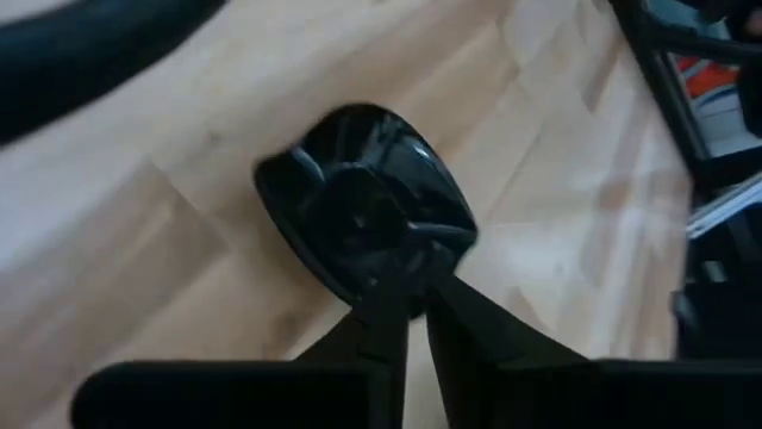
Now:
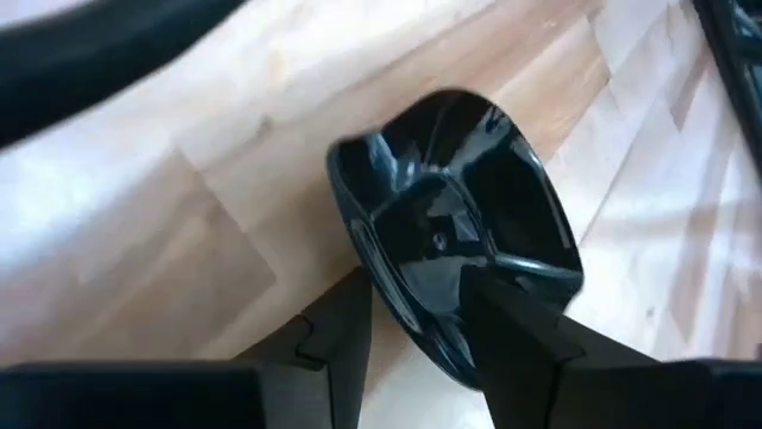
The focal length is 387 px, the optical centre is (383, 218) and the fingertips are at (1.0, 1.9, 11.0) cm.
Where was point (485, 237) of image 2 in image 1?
[399, 212]
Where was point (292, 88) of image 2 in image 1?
[230, 109]
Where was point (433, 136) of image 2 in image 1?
[340, 142]
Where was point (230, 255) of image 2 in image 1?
[193, 232]
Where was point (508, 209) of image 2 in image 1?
[412, 186]
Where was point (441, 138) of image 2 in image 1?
[347, 142]
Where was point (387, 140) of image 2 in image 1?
[305, 144]
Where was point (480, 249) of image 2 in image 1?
[396, 222]
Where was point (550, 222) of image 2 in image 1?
[448, 194]
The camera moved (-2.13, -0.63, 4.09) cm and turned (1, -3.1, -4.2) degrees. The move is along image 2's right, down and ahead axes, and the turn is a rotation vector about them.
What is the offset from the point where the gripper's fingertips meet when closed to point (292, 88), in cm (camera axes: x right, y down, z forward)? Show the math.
Match in image 1: (230, 109)
Lens distortion: small
With the camera's turn undone = (230, 109) rotated by (-1, 3.1, 4.2) degrees = (262, 108)
Disparity in x = 262 - 292 = -30 px
Pixels from centre = 262 - 383 = -121 px
Depth = (focal length * move right - pixels from centre * move ahead) / disparity = (387 * (-2.13) - (-121) * 4.09) / (-30) = (-824.31 - (-494.89)) / (-30) = -329.42 / (-30) = 11.0 cm
Right of the camera = (x - centre x) * depth / focal length = (292 - 383) * 11.0 / 387 = -2.6 cm
Down from the camera = (y - centre y) * depth / focal length = (88 - 218) * 11.0 / 387 = -3.7 cm
From the fingertips = (right, down, depth) - fingertips = (-2.6, -3.7, 11.0) - (1.0, 1.9, 11.0) = (-3.6, -5.6, 0.0) cm
Between the fingers? no
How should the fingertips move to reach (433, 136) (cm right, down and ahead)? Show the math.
Match in image 1: (340, 142)
Lens distortion: small
With the camera's turn undone = (340, 142) rotated by (-1, 3.1, 4.2) degrees = (367, 147)
Disparity in x = 367 - 433 = -66 px
Pixels from centre = 367 - 383 = -16 px
Depth = (focal length * move right - pixels from centre * move ahead) / disparity = (387 * (-2.13) - (-16) * 4.09) / (-66) = (-824.31 - (-65.44)) / (-66) = -758.87 / (-66) = 11.5 cm
Right of the camera = (x - centre x) * depth / focal length = (433 - 383) * 11.5 / 387 = 1.5 cm
Down from the camera = (y - centre y) * depth / focal length = (136 - 218) * 11.5 / 387 = -2.4 cm
From the fingertips = (right, down, depth) - fingertips = (1.5, -2.4, 11.5) - (1.0, 1.9, 11.0) = (0.5, -4.3, 0.5) cm
Between the fingers? no
